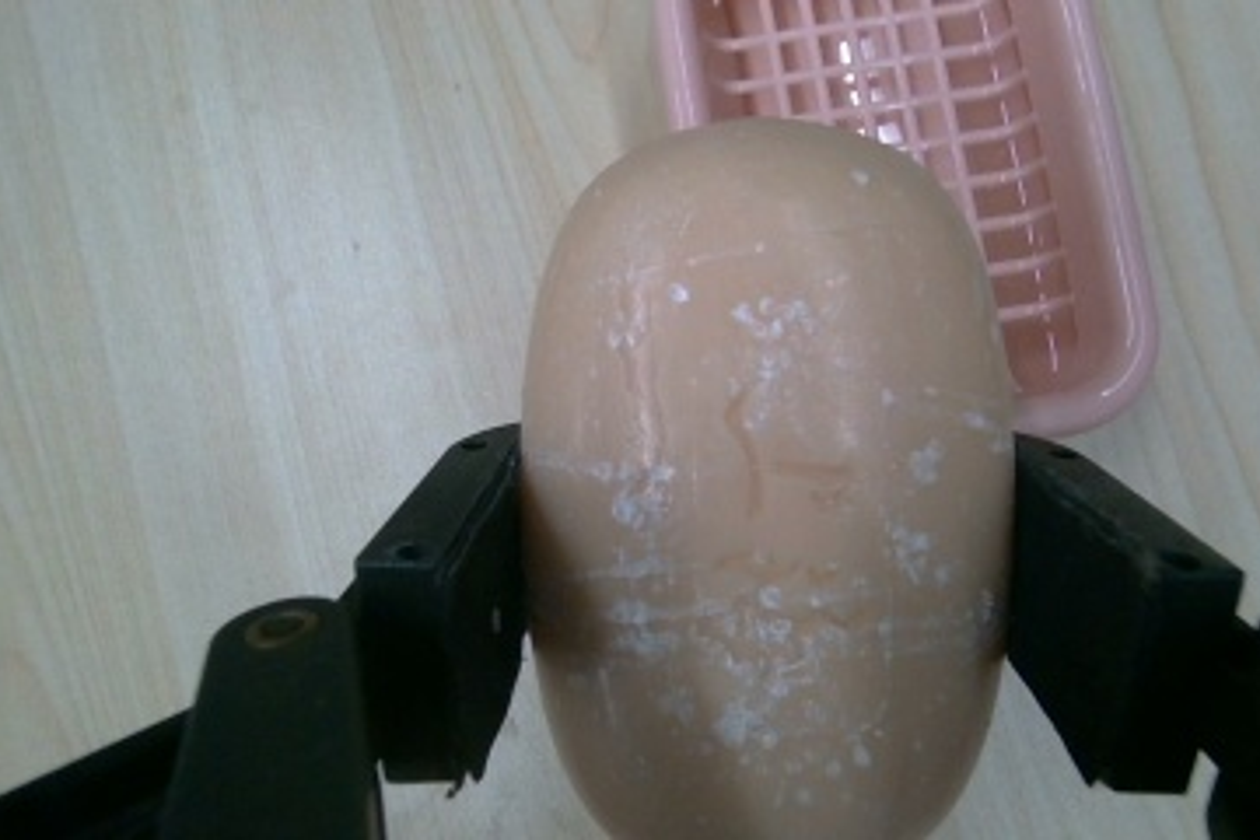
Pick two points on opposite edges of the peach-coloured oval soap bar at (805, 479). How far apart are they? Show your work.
Actual span: about 5.1 cm
Opposite edges: (523, 479), (1009, 479)
Span in the image = 1009 - 523 = 486 px
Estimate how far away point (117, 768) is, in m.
0.060
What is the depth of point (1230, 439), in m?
0.176
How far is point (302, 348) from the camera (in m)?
0.179
